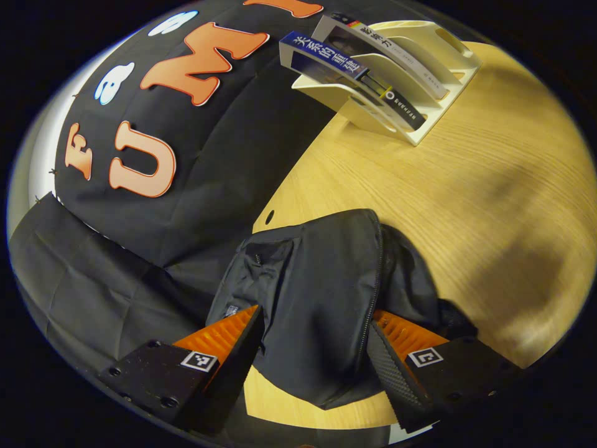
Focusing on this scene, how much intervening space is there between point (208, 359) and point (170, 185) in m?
0.80

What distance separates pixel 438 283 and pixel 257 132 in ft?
2.26

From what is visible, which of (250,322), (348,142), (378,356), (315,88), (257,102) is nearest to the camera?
(378,356)

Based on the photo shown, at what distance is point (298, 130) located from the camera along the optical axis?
25.35 inches

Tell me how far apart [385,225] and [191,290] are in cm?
108.6

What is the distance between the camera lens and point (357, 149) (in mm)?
386

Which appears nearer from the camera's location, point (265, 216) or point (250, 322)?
point (250, 322)

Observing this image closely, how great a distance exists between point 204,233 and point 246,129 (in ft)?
1.78

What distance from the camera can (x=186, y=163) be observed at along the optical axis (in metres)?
0.62

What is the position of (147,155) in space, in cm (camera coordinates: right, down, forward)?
(-56.5, -29.7, 54.4)

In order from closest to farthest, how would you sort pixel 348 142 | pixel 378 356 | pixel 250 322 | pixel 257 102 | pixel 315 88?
pixel 378 356 < pixel 250 322 < pixel 315 88 < pixel 348 142 < pixel 257 102

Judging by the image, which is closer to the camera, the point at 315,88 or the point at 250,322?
the point at 250,322

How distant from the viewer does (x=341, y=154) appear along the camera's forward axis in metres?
0.43

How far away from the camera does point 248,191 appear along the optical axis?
76.3cm

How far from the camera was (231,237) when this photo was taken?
35.14 inches

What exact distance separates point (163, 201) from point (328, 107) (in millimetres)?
771

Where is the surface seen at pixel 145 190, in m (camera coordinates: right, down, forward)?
(-0.631, -0.161, 0.631)

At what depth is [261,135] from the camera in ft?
2.06

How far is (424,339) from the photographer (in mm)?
74

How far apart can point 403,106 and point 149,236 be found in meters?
1.07

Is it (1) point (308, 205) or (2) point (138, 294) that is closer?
(1) point (308, 205)

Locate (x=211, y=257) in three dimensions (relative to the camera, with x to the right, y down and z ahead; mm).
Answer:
(-454, 197, 947)

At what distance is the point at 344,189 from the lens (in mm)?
366
